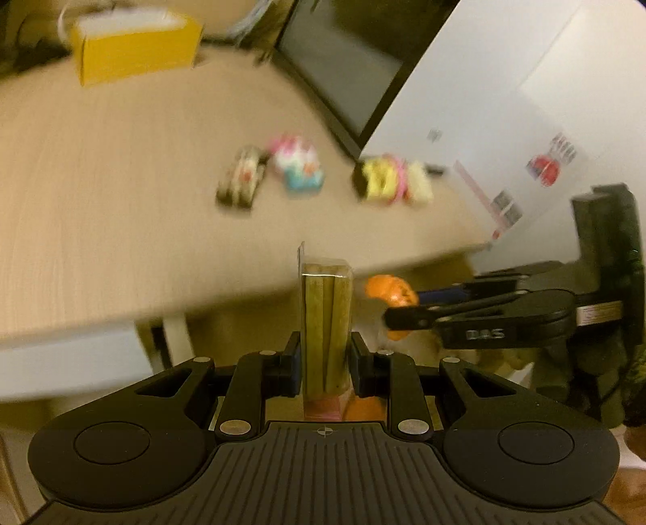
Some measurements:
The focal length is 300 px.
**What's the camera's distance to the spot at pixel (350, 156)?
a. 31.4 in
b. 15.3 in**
b

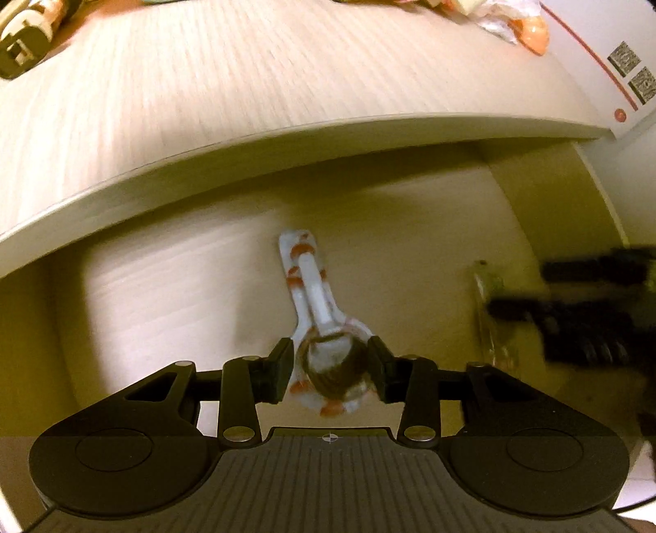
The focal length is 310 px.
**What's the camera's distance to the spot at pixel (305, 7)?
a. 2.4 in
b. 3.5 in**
b

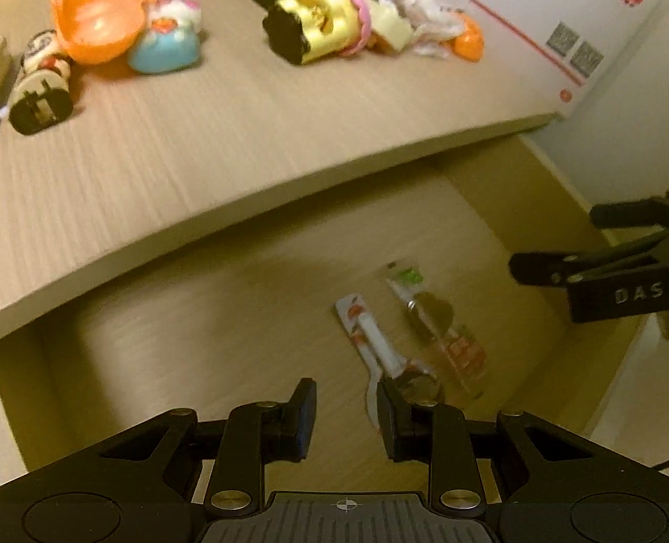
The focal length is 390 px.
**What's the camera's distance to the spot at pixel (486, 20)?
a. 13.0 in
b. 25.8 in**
a

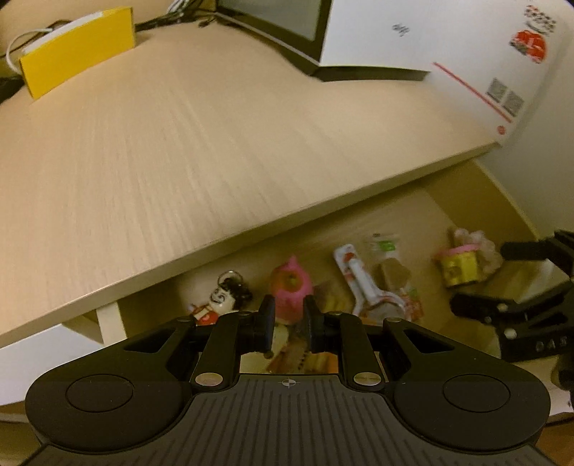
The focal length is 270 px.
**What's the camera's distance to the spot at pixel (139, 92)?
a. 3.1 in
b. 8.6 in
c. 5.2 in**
b

